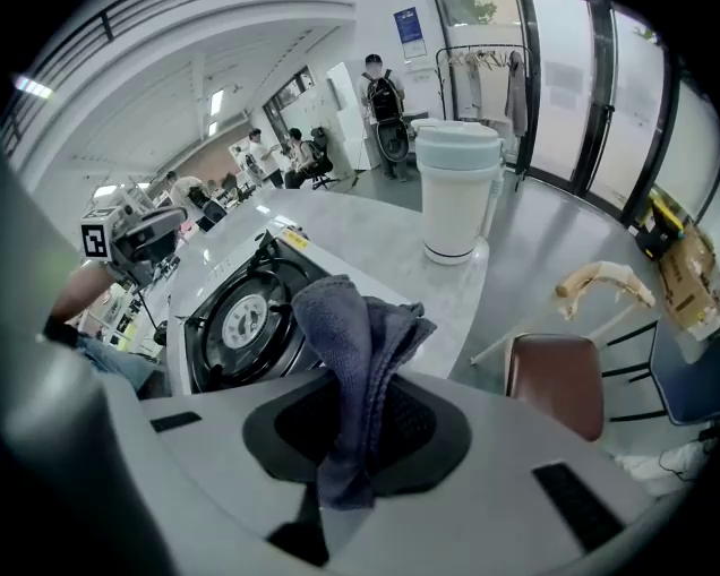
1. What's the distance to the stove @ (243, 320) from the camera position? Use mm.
181
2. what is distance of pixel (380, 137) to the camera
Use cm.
161.9
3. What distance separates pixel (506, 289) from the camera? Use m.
0.883
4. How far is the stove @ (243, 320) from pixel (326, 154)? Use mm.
3444
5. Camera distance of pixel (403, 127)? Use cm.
151.1
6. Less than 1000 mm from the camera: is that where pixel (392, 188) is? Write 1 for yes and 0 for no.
0
